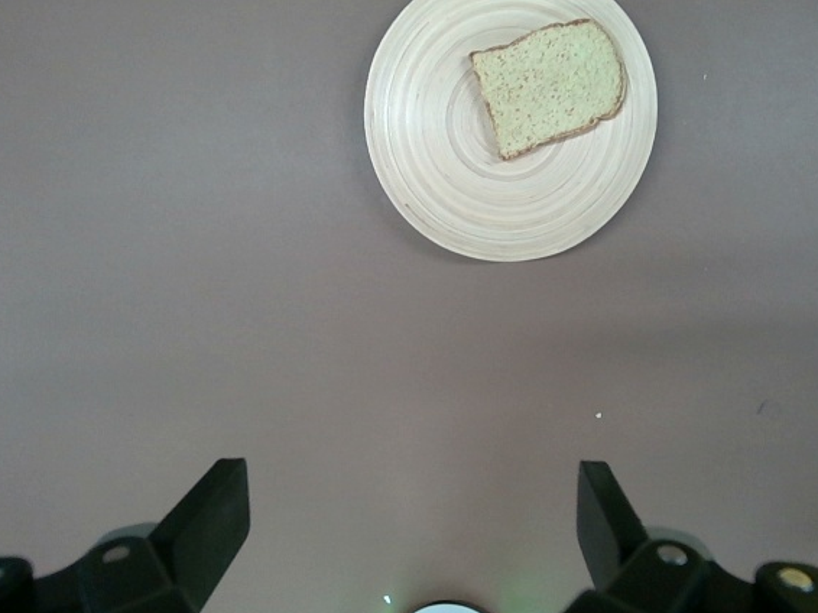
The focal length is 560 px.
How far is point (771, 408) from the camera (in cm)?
65.0
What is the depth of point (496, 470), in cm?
68.3
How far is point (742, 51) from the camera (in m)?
0.592
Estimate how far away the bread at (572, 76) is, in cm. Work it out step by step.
Real span ~ 14.3 cm
Opposite edges: (485, 107), (620, 60)
Span in the image = sqrt((620 - 485)**2 + (107 - 60)**2) = 143 px
Distance = focal length * real span / span in the image = 560 * 14.3 / 143 = 56.0 cm
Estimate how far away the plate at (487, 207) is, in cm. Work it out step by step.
Real span ~ 30.4 cm
Opposite edges: (364, 111), (656, 111)
Span in the image = 656 - 364 = 292 px
Distance = focal length * real span / span in the image = 560 * 30.4 / 292 = 58.3 cm
